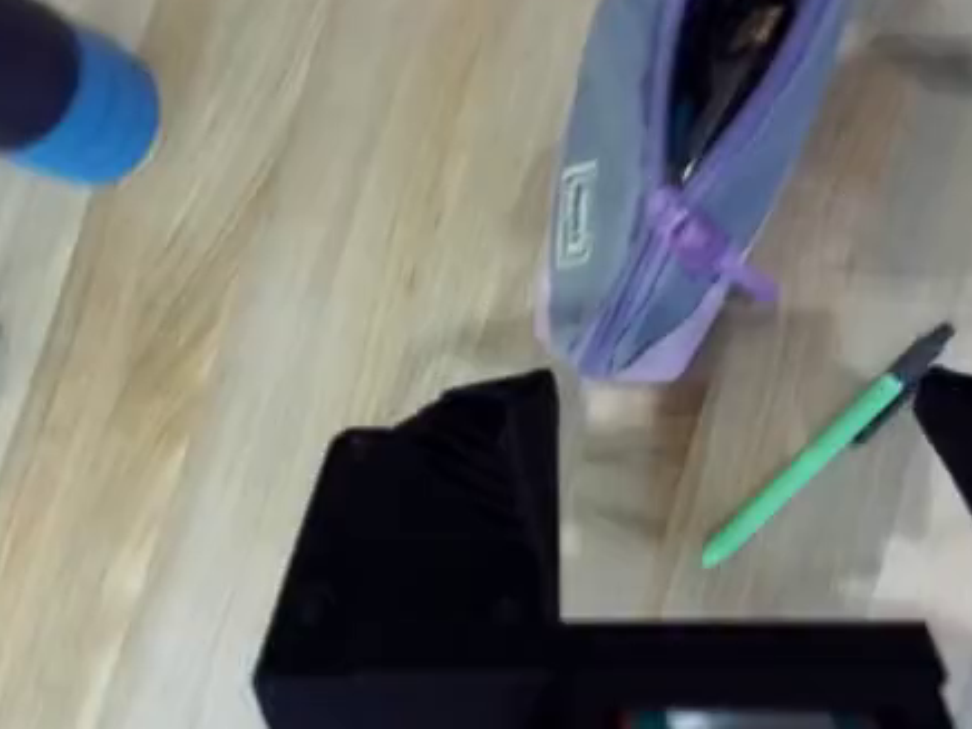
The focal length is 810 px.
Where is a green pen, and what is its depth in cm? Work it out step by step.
Position in the image: (883, 395)
Opposite edges: (706, 568), (953, 330)
Size in the image = √((953 − 706)² + (568 − 330)²) = 343 px
True size ≈ 14.7 cm
Distance from the camera = focal length × true size ÷ size in the image = 810 × 14.7 ÷ 343 = 34.7 cm
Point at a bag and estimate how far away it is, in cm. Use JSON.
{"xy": [716, 30], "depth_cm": 34.0}
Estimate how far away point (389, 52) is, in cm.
39.4
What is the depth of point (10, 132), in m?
0.341
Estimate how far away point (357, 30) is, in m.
0.397
